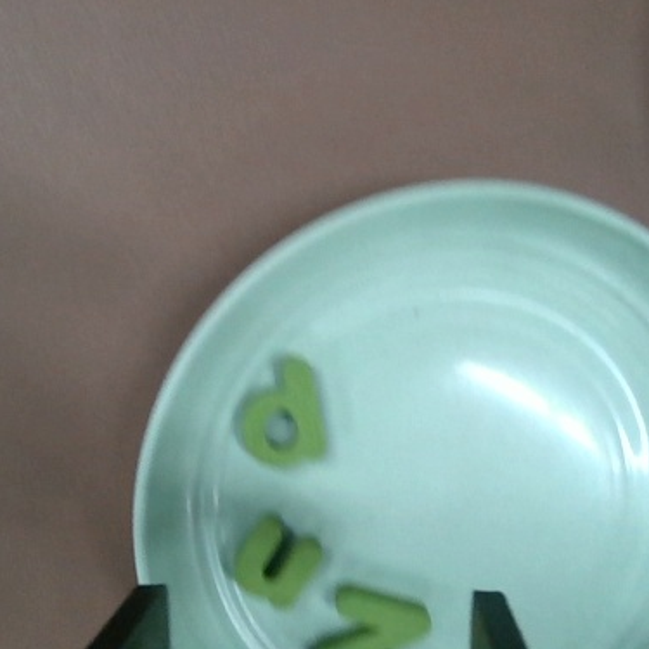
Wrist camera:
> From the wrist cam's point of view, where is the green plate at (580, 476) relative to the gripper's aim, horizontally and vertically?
right: 83mm / up: 25mm
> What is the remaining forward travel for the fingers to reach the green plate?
62mm
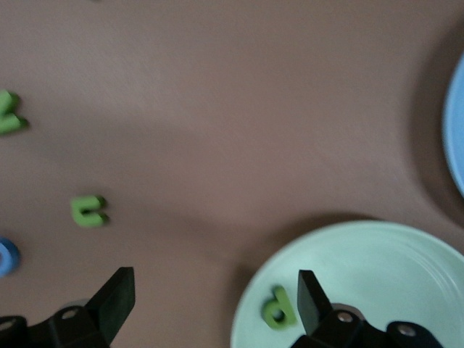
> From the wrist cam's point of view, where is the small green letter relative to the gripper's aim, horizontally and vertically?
left: 111mm / up: 28mm
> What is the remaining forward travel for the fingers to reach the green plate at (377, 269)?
57mm
